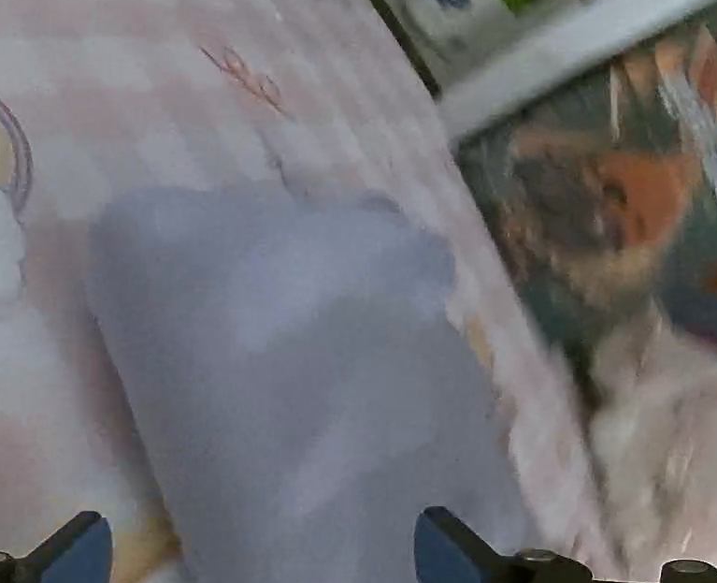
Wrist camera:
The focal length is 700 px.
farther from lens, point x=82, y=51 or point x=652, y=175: point x=652, y=175
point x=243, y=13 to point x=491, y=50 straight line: 30.2 cm
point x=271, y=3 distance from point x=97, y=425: 30.5 cm
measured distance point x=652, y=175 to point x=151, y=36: 35.1 cm
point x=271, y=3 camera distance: 40.1 cm
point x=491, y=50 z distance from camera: 59.9 cm
